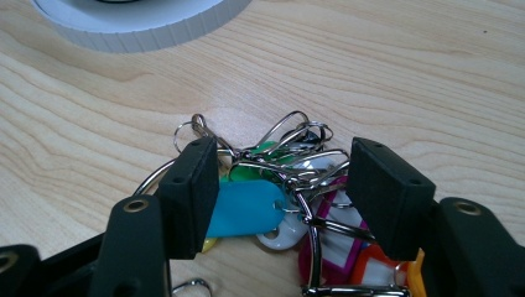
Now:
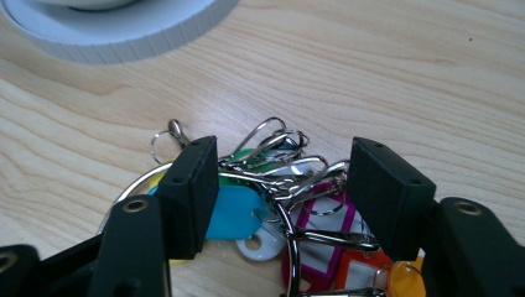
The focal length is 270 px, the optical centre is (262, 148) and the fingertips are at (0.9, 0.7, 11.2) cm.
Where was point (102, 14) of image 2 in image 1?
[126, 4]
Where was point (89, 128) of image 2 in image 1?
[112, 111]
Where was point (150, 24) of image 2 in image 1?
[172, 14]
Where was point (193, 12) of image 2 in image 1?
[213, 4]
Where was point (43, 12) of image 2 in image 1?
[70, 3]
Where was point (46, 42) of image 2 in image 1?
[72, 31]
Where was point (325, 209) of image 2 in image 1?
[345, 202]
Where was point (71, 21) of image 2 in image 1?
[95, 11]
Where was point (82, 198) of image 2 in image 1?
[105, 177]
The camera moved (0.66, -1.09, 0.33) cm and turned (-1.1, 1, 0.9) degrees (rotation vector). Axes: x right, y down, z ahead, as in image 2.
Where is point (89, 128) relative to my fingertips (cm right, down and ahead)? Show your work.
In image 1: (112, 111)
Lens distortion: small
With the camera's turn undone = (112, 111) rotated by (1.1, -1, -0.9) degrees = (105, 108)
Shift in y = 108 - 128 = -20 px
Pixels from centre = 108 - 148 = -40 px
Depth = (focal length * move down - pixels from centre * move ahead) / shift = (270 * (-1.09) - (-40) * 0.33) / (-20) = (-294.3 - (-13.2)) / (-20) = -281.1 / (-20) = 14.1 cm
Right of the camera = (x - centre x) * depth / focal length = (89 - 262) * 14.1 / 270 = -9.0 cm
Down from the camera = (y - centre y) * depth / focal length = (128 - 148) * 14.1 / 270 = -1.0 cm
Offset = (right, down, depth) - fingertips = (-9.0, -1.0, 14.1) - (0.9, 0.7, 11.2) = (-9.9, -1.7, 2.9) cm
Between the fingers? no
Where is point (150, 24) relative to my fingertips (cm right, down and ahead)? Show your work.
In image 1: (172, 14)
Lens distortion: small
With the camera's turn undone = (172, 14) rotated by (1.1, -1, -0.9) degrees = (164, 8)
Shift in y = 8 - 24 = -16 px
Pixels from centre = 8 - 148 = -140 px
Depth = (focal length * move down - pixels from centre * move ahead) / shift = (270 * (-1.09) - (-140) * 0.33) / (-16) = (-294.3 - (-46.2)) / (-16) = -248.1 / (-16) = 15.5 cm
Right of the camera = (x - centre x) * depth / focal length = (150 - 262) * 15.5 / 270 = -6.4 cm
Down from the camera = (y - centre y) * depth / focal length = (24 - 148) * 15.5 / 270 = -7.1 cm
Offset = (right, down, depth) - fingertips = (-6.4, -7.1, 15.5) - (0.9, 0.7, 11.2) = (-7.3, -7.8, 4.3) cm
Between the fingers? no
